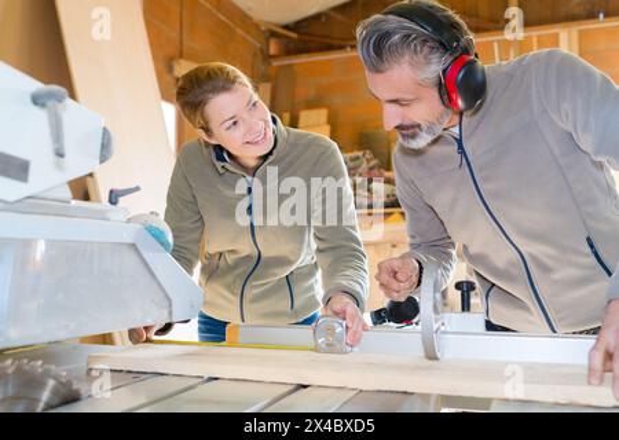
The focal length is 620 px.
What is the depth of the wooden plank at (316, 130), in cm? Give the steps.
Edges: (298, 128), (330, 128)
Actual size ≈ 31.3 cm
Size in pixels = 330 - 298 = 32 px
Depth = focal length * actual size / size in pixels = 620 * 31.3 / 32 = 606.4 cm
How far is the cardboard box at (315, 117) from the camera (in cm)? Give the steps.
Edges: (298, 119), (328, 116)
Actual size ≈ 30.4 cm
Size in pixels = sqrt((328 - 298)^2 + (119 - 116)^2) = 30 px
Depth = focal length * actual size / size in pixels = 620 * 30.4 / 30 = 628.3 cm
